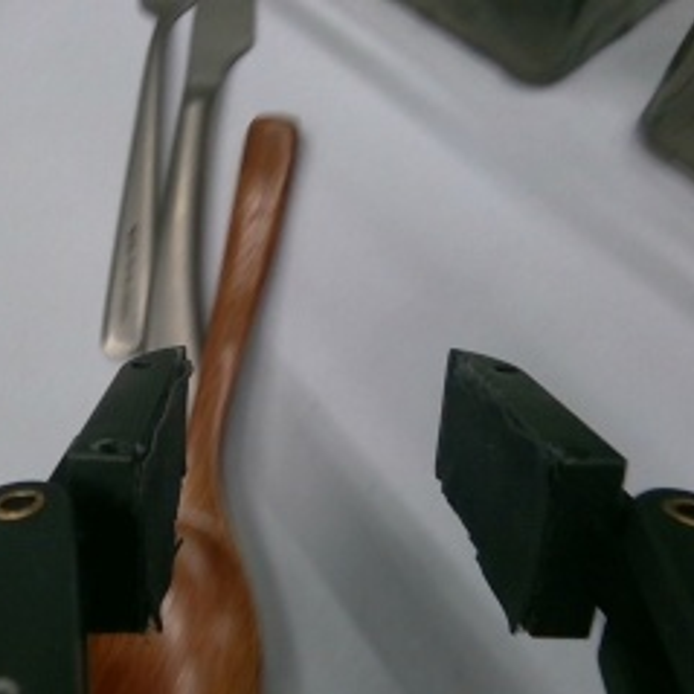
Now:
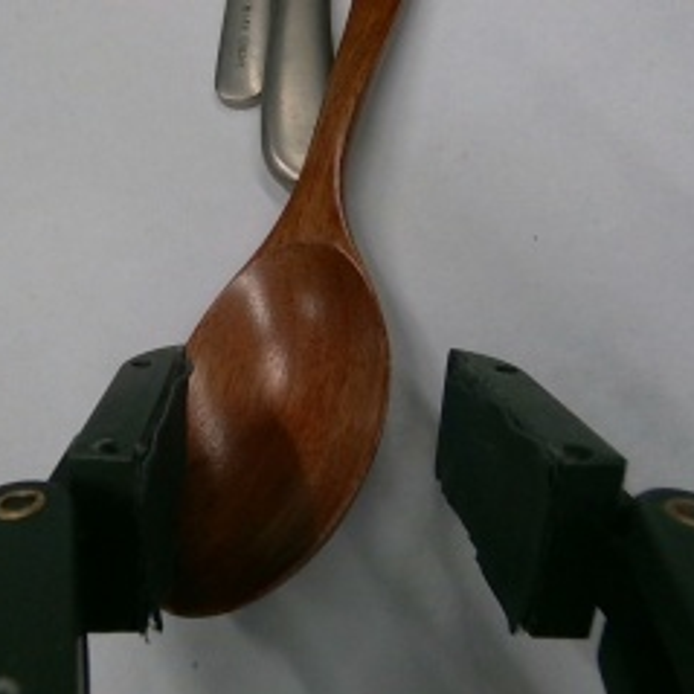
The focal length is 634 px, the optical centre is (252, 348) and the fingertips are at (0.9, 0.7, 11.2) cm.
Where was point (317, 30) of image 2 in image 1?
[190, 283]
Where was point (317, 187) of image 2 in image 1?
[200, 465]
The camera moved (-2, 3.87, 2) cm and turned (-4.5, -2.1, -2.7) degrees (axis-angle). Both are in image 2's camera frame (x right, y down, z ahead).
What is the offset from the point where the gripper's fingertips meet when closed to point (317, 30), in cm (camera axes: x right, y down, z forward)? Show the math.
Match in image 1: (190, 283)
Lens distortion: small
Corrected for the turn = (190, 283) rotated by (4.5, 2.1, 2.7) degrees = (217, 230)
Disparity in y = 230 − 30 = 200 px
Pixels from centre = 230 − 348 = -118 px
Depth = (focal length × move down − pixels from centre × move ahead) ÷ disparity = (634 × 3.87 − (-118) × 2) ÷ 200 = (2453.58 − (-236)) ÷ 200 = 2689.58 ÷ 200 = 13.4 cm
Right of the camera = (x − centre x) × depth ÷ focal length = (317 − 252) × 13.4 ÷ 634 = 1.4 cm
Down from the camera = (y − centre y) × depth ÷ focal length = (30 − 348) × 13.4 ÷ 634 = -6.7 cm
Offset = (right, down, depth) − fingertips = (1.4, -6.7, 13.4) − (0.9, 0.7, 11.2) = (0.5, -7.4, 2.2) cm
Between the fingers? no
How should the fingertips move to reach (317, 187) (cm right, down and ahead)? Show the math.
Match in image 1: (200, 465)
Lens distortion: small
Corrected for the turn = (200, 465) rotated by (4.5, 2.1, 2.7) degrees = (220, 412)
Disparity in y = 412 − 187 = 225 px
Pixels from centre = 412 − 348 = 64 px
Depth = (focal length × move down − pixels from centre × move ahead) ÷ disparity = (634 × 3.87 − 64 × 2) ÷ 225 = (2453.58 − 128) ÷ 225 = 2325.58 ÷ 225 = 10.3 cm
Right of the camera = (x − centre x) × depth ÷ focal length = (317 − 252) × 10.3 ÷ 634 = 1.1 cm
Down from the camera = (y − centre y) × depth ÷ focal length = (187 − 348) × 10.3 ÷ 634 = -2.6 cm
Offset = (right, down, depth) − fingertips = (1.1, -2.6, 10.3) − (0.9, 0.7, 11.2) = (0.2, -3.3, -0.9) cm
Between the fingers? no
